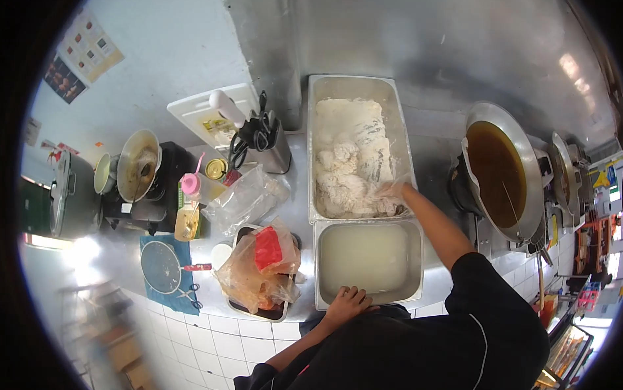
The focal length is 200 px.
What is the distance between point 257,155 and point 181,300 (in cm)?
67.5

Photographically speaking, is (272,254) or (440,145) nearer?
(272,254)

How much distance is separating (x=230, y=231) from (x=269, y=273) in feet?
0.88

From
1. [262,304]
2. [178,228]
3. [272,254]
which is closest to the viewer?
[272,254]

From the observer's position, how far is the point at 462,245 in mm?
324

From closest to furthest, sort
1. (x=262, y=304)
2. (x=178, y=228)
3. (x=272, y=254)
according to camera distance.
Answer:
(x=272, y=254) < (x=262, y=304) < (x=178, y=228)

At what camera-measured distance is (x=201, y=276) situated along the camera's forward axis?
2.142 feet

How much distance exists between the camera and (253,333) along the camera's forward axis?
1.34 meters

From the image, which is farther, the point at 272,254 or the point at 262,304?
the point at 262,304

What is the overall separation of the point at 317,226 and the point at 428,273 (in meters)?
0.47

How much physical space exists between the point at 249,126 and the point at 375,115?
0.53 metres

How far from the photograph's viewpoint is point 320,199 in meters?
0.67

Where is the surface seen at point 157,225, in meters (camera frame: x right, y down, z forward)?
(-0.638, 0.125, 0.645)

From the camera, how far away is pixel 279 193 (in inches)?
26.67

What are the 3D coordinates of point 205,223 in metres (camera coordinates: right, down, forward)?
(-0.426, 0.113, 0.720)

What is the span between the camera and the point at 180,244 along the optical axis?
0.68 m

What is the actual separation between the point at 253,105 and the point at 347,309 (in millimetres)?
580

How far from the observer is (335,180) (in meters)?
0.65

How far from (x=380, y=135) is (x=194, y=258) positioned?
0.90 metres

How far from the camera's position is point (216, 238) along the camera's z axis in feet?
2.28

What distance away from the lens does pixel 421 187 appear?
2.376ft

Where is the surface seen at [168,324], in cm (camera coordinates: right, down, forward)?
(-150.7, 130.8, 134.4)
